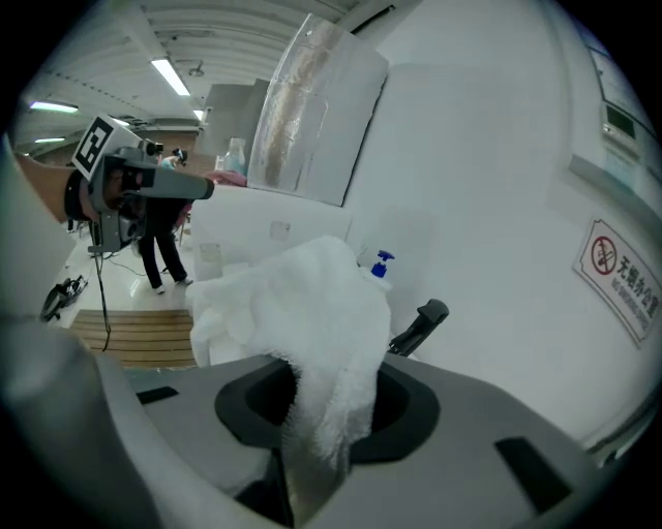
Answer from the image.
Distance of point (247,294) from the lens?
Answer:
around 0.27 metres
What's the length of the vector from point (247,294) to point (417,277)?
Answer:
around 0.40 metres
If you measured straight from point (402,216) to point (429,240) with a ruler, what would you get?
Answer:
around 0.10 metres
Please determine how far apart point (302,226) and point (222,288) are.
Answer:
around 0.31 metres
